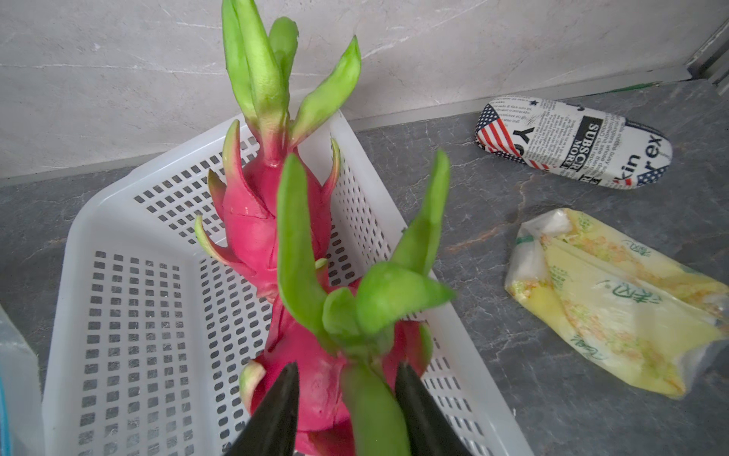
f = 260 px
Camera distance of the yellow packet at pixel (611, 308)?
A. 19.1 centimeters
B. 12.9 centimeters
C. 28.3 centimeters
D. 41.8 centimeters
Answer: A
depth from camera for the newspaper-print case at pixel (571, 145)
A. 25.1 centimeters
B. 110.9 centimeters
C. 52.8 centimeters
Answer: A
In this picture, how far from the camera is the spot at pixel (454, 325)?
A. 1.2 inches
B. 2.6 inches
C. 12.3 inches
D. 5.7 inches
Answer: D
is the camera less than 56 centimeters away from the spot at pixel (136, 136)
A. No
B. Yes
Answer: B
